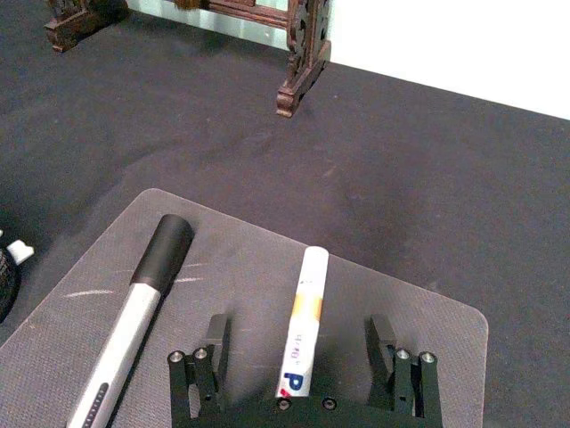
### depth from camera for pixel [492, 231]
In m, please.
Pixel [492, 231] sits about 0.223 meters away.

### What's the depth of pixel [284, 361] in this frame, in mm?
Depth: 161 millimeters.

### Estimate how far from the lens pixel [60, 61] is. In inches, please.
The camera is 13.4 inches from pixel [60, 61].

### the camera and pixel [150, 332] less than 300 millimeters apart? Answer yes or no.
Yes.

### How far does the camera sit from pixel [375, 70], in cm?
33.2 centimeters or so.

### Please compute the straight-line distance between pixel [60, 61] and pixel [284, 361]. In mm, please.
Just about 358 millimeters.

